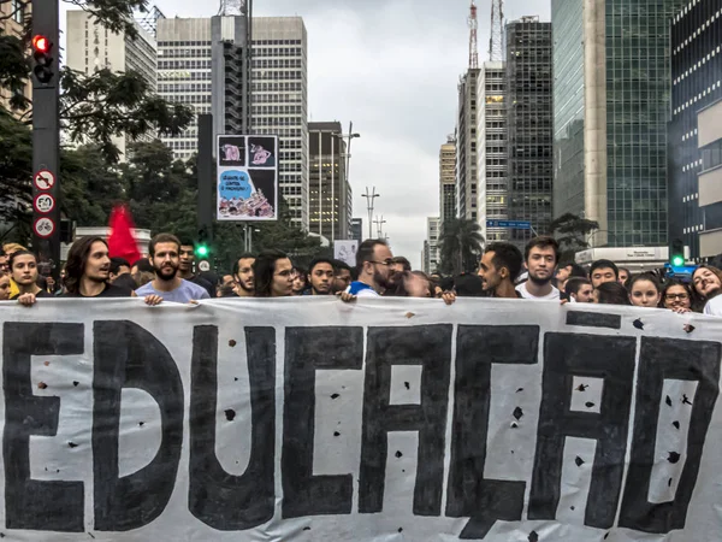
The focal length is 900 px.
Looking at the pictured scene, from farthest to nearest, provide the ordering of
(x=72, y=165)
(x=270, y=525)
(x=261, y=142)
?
(x=261, y=142) → (x=72, y=165) → (x=270, y=525)

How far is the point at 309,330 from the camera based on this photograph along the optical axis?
199 inches

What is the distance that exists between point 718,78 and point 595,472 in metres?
76.1

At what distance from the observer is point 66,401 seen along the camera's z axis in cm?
502

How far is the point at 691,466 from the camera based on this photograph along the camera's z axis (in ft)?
16.3

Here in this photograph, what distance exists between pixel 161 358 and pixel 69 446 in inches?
27.3

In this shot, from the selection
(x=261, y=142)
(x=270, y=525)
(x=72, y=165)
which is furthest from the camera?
(x=261, y=142)

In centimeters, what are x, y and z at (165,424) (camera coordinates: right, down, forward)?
(-108, 85, 494)

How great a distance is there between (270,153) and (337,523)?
22.5 meters

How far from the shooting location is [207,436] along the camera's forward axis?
493 centimetres

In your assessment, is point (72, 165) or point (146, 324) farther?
point (72, 165)

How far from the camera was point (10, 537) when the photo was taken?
4840 millimetres

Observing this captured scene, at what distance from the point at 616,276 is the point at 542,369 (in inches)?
136

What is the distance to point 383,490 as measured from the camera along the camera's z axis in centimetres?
488

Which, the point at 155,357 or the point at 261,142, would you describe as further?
the point at 261,142

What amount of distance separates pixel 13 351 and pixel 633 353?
3497 millimetres

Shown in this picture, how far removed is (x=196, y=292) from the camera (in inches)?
247

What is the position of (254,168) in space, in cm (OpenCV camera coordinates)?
(-315, -304, 2650)

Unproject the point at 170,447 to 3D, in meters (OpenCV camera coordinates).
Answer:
(-1.05, 0.97, 4.92)

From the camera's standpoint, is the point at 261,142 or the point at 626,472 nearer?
the point at 626,472

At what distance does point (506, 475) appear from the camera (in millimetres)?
4895

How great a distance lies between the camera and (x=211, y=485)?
4.86 metres

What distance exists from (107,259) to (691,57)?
82736 millimetres
